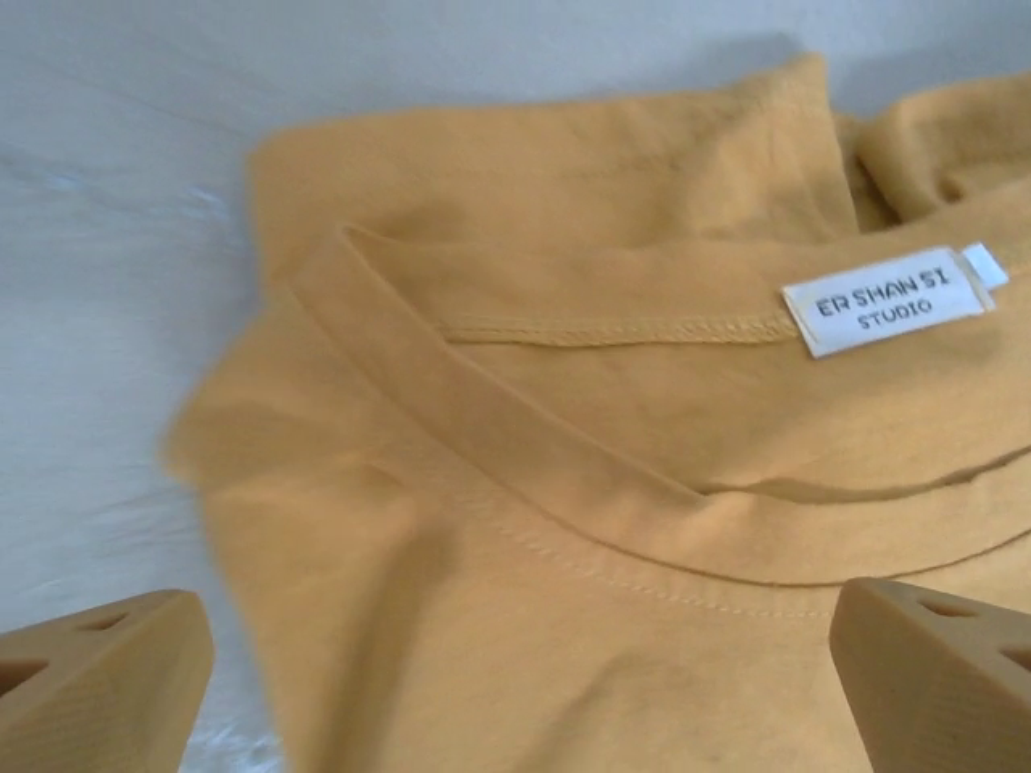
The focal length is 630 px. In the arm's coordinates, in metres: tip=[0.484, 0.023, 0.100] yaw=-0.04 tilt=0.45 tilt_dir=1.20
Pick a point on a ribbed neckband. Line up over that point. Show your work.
Ribbed neckband: pixel (564, 467)
Where the gripper would land: (494, 562)
Error right in the picture ≈ 0.013 m
Error up in the picture ≈ 0.018 m
Picture right, in the arm's axes = (cos(yaw), sin(yaw)) = (cos(-0.04), sin(-0.04)) = (0.999, -0.040)
Picture up, in the arm's axes = (-sin(yaw), cos(yaw)) = (0.040, 0.999)
Move = error right × picture right + error up × picture up = 0.013 × (0.999, -0.040) + 0.018 × (0.040, 0.999) = (0.014, 0.017) m
Target = tip + move = (0.484, 0.023) + (0.014, 0.017) = (0.498, 0.040) m
Distance to move = √(0.014² + 0.017²) = 0.022 m
Lined up before moving (within 0.02 m)? 0.022 ≥ 0.02, so no
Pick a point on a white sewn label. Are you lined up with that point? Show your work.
White sewn label: pixel (886, 298)
Where the gripper would land: (494, 562)
Error right in the picture ≈ 0.083 m
Error up in the picture ≈ 0.051 m
Picture right, in the arm's axes = (cos(yaw), sin(yaw)) = (cos(-0.04), sin(-0.04)) = (0.999, -0.040)
Picture up, in the arm's axes = (-sin(yaw), cos(yaw)) = (0.040, 0.999)
Move = error right × picture right + error up × picture up = 0.083 × (0.999, -0.040) + 0.051 × (0.040, 0.999) = (0.085, 0.048) m
Target = tip + move = (0.484, 0.023) + (0.085, 0.048) = (0.569, 0.071) m
Distance to move = √(0.085² + 0.048²) = 0.098 m
Lined up (within 0.02 m)? 0.098 ≥ 0.02, so no
